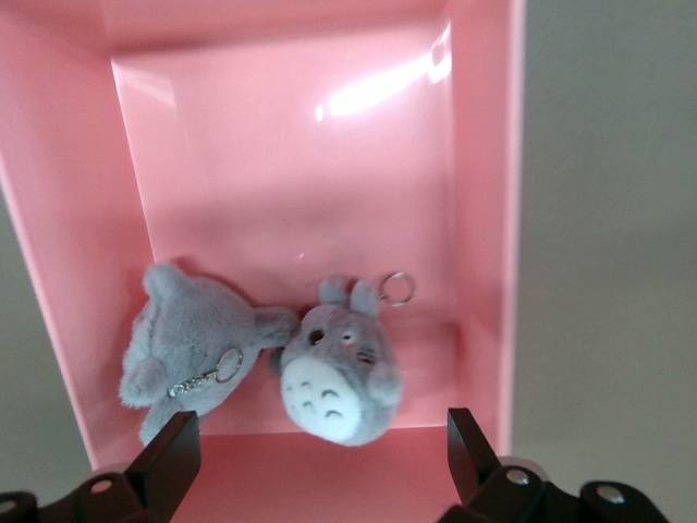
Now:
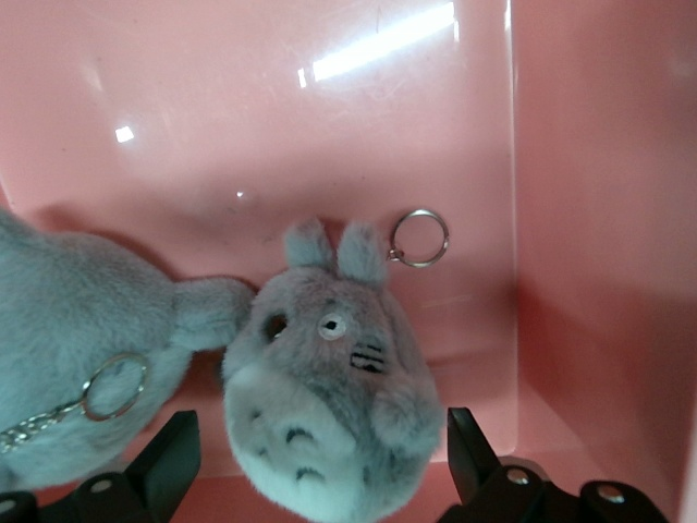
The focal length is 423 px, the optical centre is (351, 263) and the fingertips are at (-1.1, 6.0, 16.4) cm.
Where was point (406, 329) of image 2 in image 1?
[388, 341]
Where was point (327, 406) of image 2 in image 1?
[345, 378]
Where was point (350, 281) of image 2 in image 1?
[358, 313]
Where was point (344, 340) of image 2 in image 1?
[354, 345]
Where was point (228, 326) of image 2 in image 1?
[285, 335]
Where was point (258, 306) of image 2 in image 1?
[306, 325]
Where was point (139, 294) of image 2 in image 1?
[240, 315]
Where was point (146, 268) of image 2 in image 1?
[240, 299]
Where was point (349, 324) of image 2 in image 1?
[357, 337]
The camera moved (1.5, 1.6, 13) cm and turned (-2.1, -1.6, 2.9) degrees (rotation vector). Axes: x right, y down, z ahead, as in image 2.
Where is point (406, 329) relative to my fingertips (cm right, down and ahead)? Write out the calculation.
Same point in image 1: (388, 341)
Lens distortion: small
Corrected for the turn = (388, 341) rotated by (2.1, 1.6, -2.9) degrees = (403, 323)
Disparity in y = 323 − 329 = -6 px, too small to triangulate
Depth ≈ 15.9 cm
Right of the camera = (x − centre x) × depth ÷ focal length = (406 − 351) × 15.9 ÷ 423 = 2.1 cm
Down from the camera = (y − centre y) × depth ÷ focal length = (329 − 263) × 15.9 ÷ 423 = 2.5 cm
Offset = (right, down, depth) − fingertips = (2.1, 2.5, 15.9) − (-1.1, 6.0, 16.4) = (3.2, -3.5, -0.5) cm
Between the fingers? no
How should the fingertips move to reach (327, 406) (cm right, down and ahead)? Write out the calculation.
Same point in image 1: (345, 378)
Lens distortion: small
Corrected for the turn = (345, 378) rotated by (2.1, 1.6, -2.9) degrees = (362, 361)
Disparity in y = 361 − 406 = -45 px
Pixels from centre = 361 − 263 = 98 px
Depth = (focal length × move down − pixels from centre × move ahead) ÷ disparity = (423 × 1.6 − 98 × 13) ÷ (-45) = (676.8 − 1274) ÷ (-45) = -597.2 ÷ (-45) = 13.3 cm
Right of the camera = (x − centre x) × depth ÷ focal length = (327 − 351) × 13.3 ÷ 423 = -0.8 cm
Down from the camera = (y − centre y) × depth ÷ focal length = (406 − 263) × 13.3 ÷ 423 = 4.5 cm
Offset = (right, down, depth) − fingertips = (-0.8, 4.5, 13.3) − (-1.1, 6.0, 16.4) = (0.3, -1.5, -3.1) cm
Between the fingers? no
